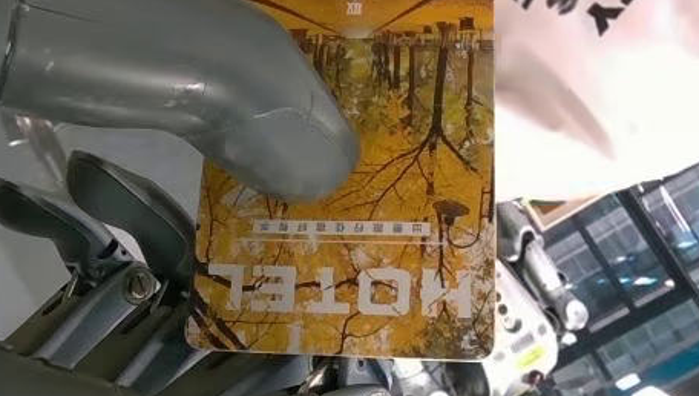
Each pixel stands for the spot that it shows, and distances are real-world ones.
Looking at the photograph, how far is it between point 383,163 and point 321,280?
0.025 metres

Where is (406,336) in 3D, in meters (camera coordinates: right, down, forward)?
(0.010, 0.026, 0.120)

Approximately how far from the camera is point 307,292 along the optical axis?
0.122m

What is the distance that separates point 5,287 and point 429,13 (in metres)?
1.238

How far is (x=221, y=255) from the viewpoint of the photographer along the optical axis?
12.5 cm

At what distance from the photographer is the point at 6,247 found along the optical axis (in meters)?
1.215

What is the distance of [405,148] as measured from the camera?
0.125 metres

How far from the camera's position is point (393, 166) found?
12.4cm

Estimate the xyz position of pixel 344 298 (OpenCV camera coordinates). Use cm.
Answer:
(-0.1, 1.9, 12.1)

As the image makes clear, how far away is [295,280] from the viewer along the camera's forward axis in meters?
0.122

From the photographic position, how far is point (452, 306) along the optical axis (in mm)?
120

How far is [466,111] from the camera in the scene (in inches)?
4.96

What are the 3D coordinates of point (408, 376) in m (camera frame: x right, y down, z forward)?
(0.164, 0.502, 1.819)

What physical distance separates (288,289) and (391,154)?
0.103 feet

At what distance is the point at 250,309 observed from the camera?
4.81 inches
